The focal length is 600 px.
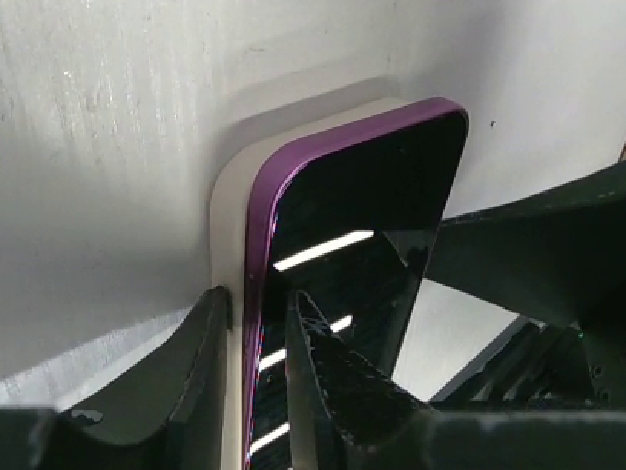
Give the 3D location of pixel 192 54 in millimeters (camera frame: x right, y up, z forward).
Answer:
(-23, 35, 114)

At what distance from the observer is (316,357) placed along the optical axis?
10.0cm

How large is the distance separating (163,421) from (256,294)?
0.223ft

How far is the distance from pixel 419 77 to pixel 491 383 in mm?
275

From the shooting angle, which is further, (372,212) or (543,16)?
(543,16)

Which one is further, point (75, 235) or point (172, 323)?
point (172, 323)

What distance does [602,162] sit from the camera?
371 millimetres

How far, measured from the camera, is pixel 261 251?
0.129 meters

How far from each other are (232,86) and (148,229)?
35mm

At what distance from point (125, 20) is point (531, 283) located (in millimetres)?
159

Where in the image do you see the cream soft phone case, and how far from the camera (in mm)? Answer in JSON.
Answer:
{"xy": [227, 209], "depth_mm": 129}

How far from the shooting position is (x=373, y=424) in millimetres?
72

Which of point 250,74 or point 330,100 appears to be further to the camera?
point 330,100

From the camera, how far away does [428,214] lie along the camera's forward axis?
0.173 meters

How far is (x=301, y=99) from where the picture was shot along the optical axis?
143mm

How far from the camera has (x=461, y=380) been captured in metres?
0.356

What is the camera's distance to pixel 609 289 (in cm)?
20.5

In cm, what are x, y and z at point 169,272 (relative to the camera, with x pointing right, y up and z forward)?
(-3.2, -0.8, 13.4)
